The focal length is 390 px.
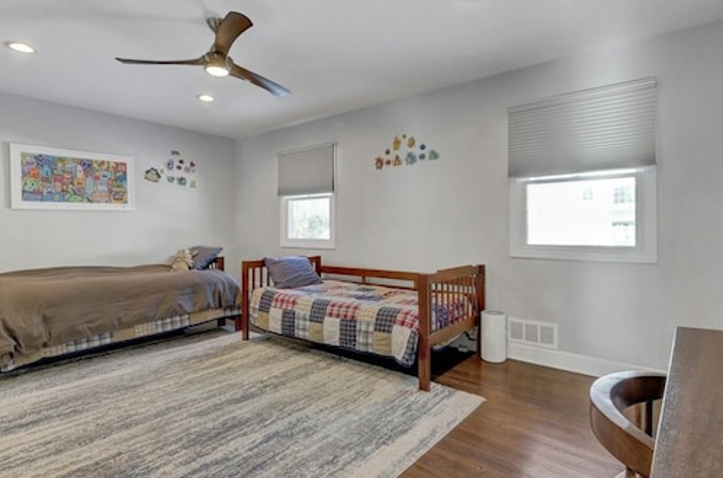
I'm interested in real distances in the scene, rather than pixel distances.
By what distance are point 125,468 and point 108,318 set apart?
172cm

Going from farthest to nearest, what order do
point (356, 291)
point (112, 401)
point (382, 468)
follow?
point (356, 291) > point (112, 401) > point (382, 468)

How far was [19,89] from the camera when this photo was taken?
143 inches

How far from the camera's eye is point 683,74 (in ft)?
8.15

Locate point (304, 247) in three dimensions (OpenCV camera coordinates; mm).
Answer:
(-672, 108, 4655)

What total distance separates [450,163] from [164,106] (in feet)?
9.73

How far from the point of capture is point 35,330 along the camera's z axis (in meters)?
2.75

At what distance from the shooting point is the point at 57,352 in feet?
9.58

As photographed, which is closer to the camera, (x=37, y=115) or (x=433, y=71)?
(x=433, y=71)

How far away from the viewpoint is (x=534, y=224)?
3.08 meters

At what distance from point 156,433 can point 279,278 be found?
1.86m

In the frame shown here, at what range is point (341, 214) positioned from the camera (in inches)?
168

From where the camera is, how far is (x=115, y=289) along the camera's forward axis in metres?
3.21

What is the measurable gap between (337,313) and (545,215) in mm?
1778

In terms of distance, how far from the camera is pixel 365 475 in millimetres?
1684

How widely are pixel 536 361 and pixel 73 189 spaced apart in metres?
4.68

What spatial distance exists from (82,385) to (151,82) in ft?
8.10

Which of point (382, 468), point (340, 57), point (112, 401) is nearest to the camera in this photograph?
point (382, 468)

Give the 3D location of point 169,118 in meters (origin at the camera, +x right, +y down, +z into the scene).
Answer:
(-2.18, -1.36, 4.52)

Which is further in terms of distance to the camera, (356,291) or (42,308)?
(356,291)

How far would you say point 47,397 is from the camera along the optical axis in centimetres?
248

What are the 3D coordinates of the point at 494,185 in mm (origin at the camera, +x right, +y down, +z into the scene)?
(1096, -438, 3220)

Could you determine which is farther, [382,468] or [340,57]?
[340,57]
